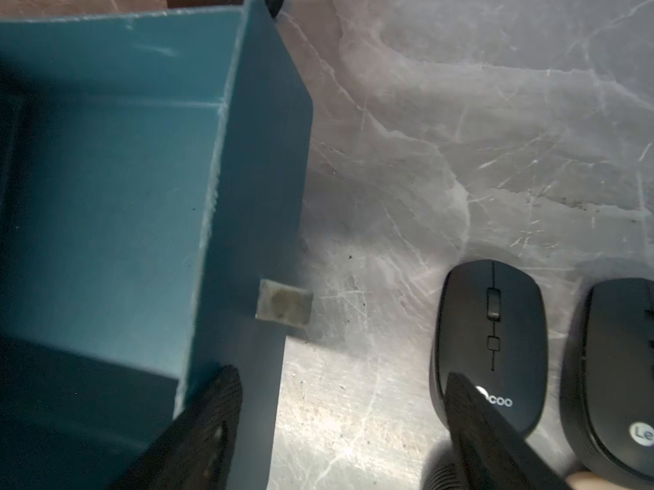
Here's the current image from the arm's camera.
Sideways, where's the black mouse seen at (489,342) compared to the fingertips?
Right 7.9 centimetres
would 7.8 centimetres of forward travel leave the gripper short of the black mouse seen at (489,342)
(Y/N)
N
